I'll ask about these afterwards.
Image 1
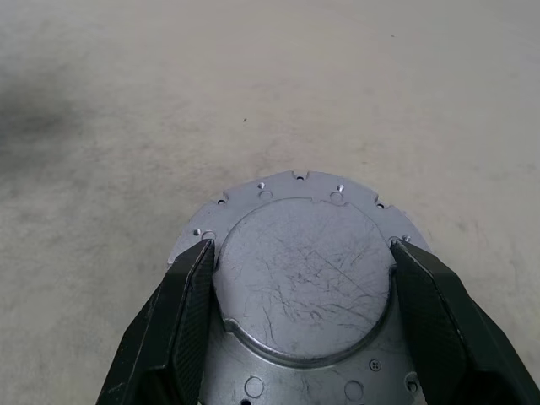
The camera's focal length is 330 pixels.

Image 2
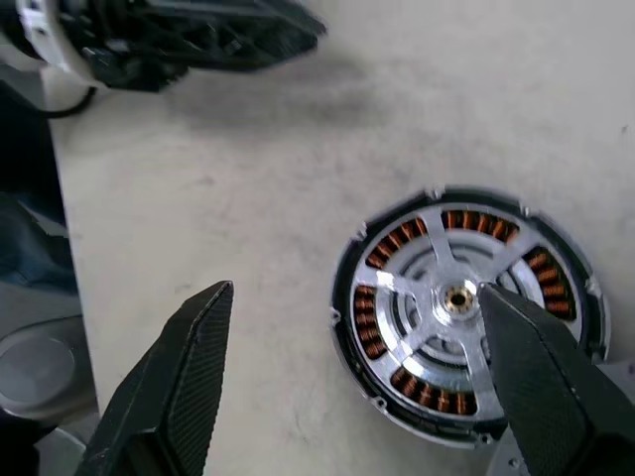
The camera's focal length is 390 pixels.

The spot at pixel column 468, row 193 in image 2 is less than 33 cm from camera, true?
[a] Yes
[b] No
a
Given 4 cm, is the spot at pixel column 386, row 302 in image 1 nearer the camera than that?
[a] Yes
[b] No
b
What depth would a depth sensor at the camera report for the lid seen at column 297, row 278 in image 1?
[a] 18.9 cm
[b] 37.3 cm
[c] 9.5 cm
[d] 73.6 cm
c
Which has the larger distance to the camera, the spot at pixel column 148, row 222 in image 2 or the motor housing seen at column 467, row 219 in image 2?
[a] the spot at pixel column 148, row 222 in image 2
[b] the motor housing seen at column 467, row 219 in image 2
a
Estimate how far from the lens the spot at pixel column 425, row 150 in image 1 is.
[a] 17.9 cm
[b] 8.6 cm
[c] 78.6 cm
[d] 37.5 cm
a
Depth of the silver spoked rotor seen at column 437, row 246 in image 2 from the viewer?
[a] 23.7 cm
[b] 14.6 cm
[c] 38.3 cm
b
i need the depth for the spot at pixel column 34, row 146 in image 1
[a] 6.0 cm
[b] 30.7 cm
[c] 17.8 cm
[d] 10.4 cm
c
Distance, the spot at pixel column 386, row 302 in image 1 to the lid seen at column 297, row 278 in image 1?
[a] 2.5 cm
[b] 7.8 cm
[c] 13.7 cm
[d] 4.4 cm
a
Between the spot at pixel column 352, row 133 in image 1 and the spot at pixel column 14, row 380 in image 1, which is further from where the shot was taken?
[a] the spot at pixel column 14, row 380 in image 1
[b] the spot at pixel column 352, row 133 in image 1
b
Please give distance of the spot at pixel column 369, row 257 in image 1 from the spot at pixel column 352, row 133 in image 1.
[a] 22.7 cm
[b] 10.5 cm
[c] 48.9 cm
b
